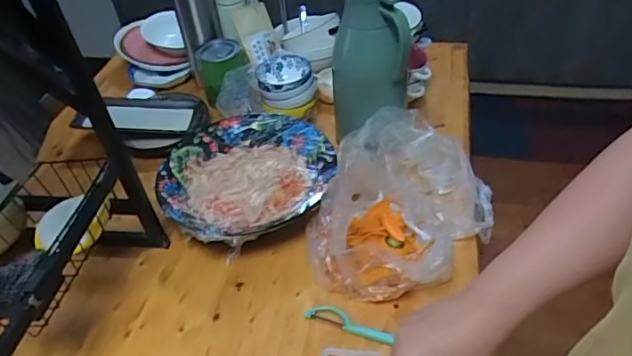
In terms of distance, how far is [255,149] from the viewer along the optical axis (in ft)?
3.086

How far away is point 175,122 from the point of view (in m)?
1.096

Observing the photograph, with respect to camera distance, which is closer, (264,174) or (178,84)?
(264,174)

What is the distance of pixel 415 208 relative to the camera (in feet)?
2.531

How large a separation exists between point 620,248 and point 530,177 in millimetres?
1412

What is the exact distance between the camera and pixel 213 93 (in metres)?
1.132

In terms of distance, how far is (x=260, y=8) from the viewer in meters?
1.140

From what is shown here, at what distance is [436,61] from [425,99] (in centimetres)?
16.1

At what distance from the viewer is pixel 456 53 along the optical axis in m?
1.218

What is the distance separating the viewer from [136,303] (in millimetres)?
778

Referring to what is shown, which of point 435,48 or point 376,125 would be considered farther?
point 435,48

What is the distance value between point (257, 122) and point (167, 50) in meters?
0.415

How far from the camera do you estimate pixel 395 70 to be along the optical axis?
0.851 m

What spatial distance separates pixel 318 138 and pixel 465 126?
34.3 centimetres

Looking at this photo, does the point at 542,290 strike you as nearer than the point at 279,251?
Yes

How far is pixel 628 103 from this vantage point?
77.70 inches

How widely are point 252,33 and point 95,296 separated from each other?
24.83 inches

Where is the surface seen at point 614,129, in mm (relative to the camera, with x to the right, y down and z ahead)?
(1121, -182, 1918)

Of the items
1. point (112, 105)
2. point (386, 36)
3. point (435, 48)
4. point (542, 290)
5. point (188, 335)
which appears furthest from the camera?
point (435, 48)

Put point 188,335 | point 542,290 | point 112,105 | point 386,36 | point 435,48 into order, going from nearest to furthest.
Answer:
point 542,290 → point 188,335 → point 386,36 → point 112,105 → point 435,48

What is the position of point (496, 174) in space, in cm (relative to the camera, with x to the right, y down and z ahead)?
(62.1, -1.1, 176.1)

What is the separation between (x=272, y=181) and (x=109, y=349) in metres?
0.347

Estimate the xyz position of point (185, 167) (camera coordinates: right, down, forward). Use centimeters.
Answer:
(-23.2, -1.8, 91.1)
